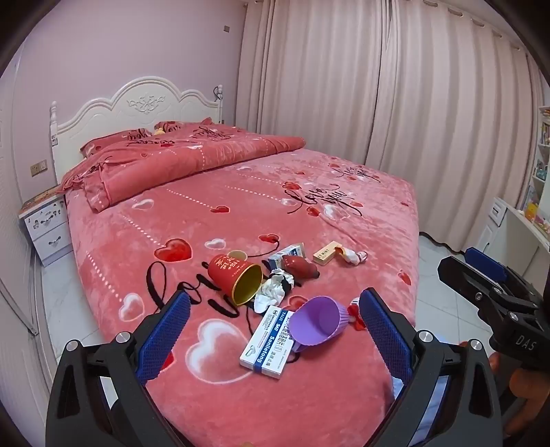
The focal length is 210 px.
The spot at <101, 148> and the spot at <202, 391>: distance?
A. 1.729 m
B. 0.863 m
A. 1.729 m

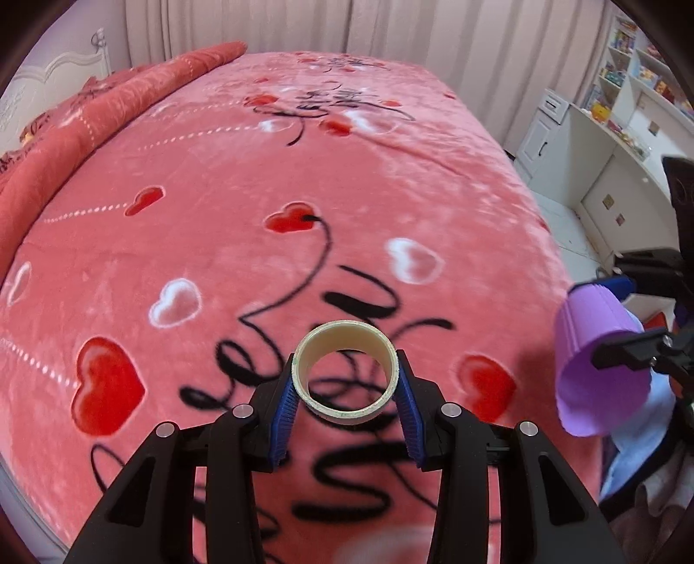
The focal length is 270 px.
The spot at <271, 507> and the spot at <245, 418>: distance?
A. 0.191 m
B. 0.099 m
B. 0.099 m

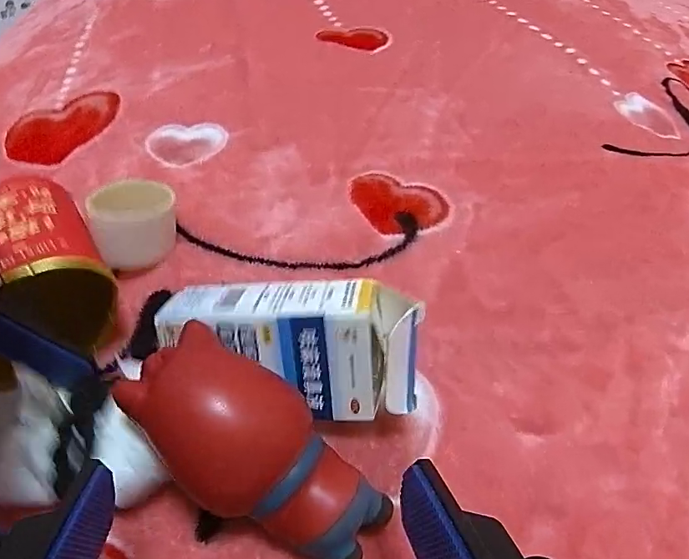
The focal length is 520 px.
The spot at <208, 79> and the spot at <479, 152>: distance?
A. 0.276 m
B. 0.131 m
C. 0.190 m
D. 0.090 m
C. 0.190 m

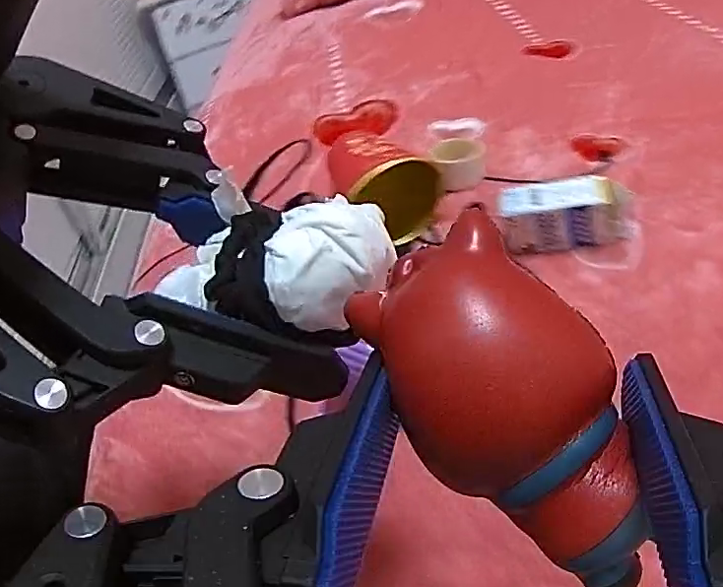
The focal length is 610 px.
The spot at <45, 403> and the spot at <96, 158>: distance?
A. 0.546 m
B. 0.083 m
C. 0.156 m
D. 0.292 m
B. 0.083 m

